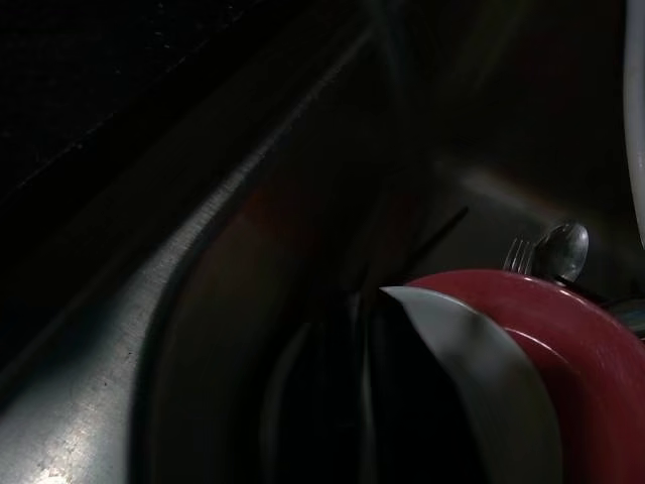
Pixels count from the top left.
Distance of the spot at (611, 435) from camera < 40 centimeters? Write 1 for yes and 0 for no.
1

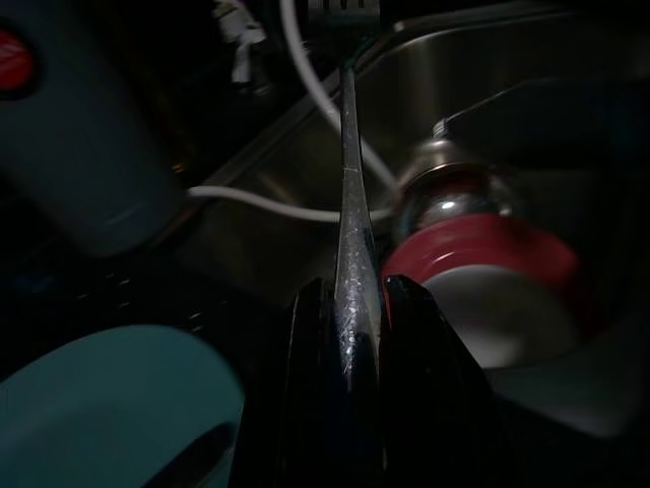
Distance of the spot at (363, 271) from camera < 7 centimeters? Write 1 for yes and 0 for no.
0

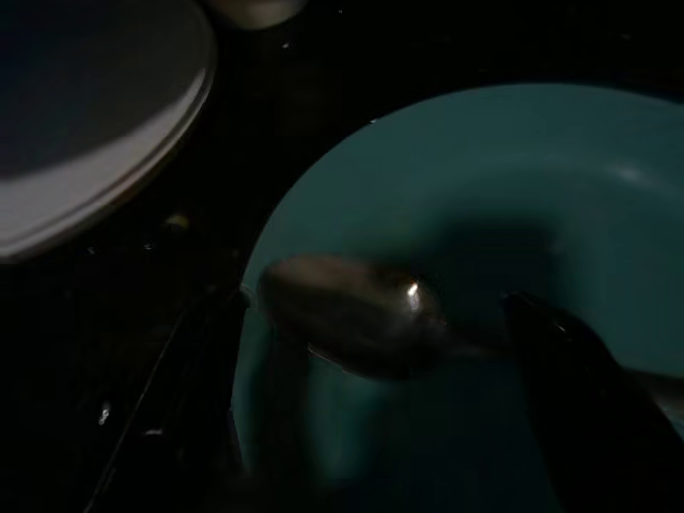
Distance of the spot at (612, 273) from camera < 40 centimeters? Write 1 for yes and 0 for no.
1

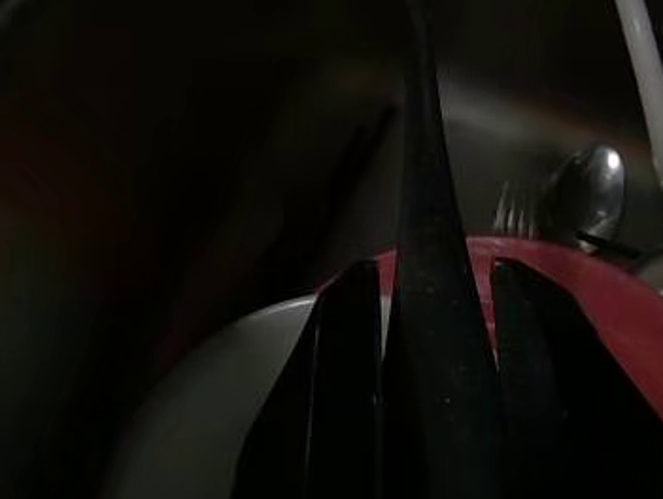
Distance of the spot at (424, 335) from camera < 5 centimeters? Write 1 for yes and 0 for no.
0

